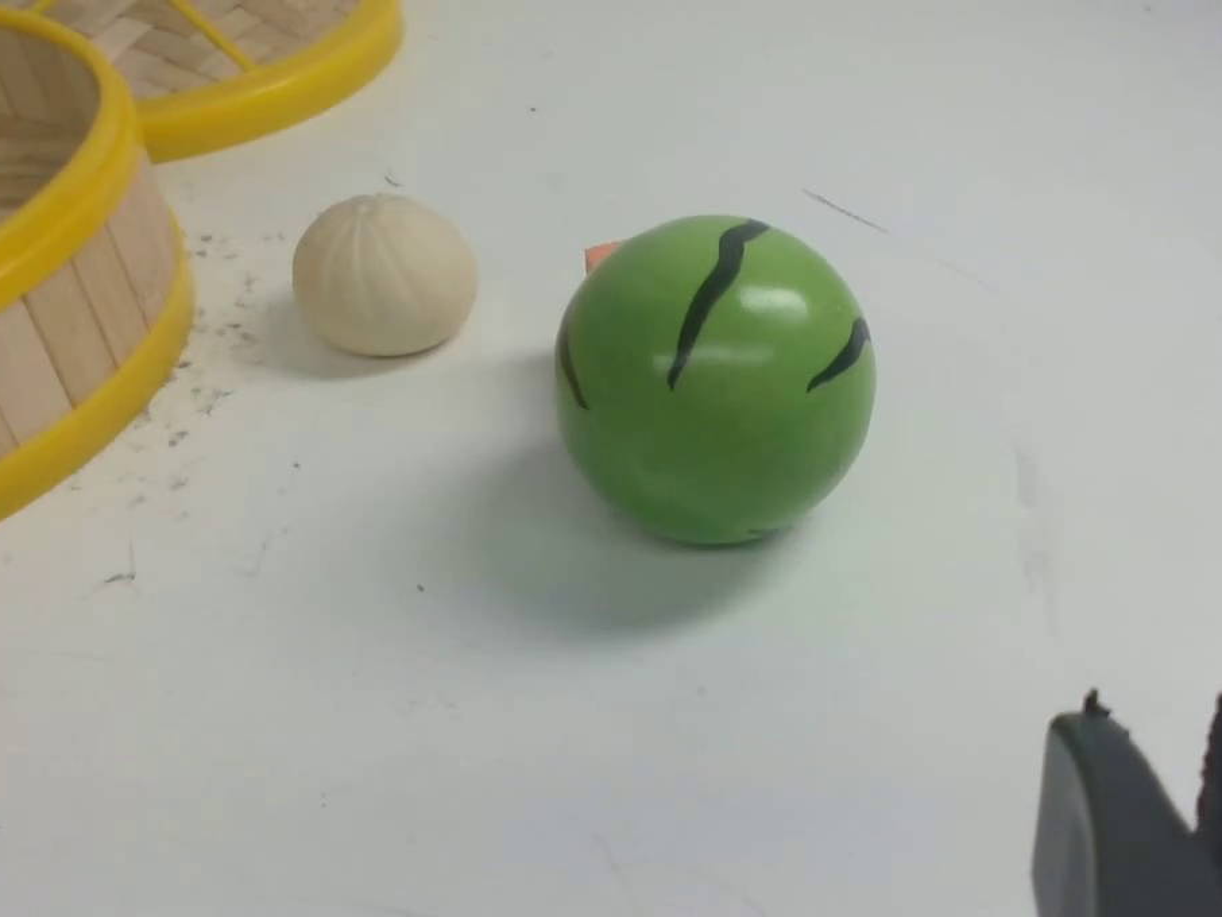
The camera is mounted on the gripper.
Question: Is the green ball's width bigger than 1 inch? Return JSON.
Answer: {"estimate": true}

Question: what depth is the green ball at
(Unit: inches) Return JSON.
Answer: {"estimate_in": 10.1}

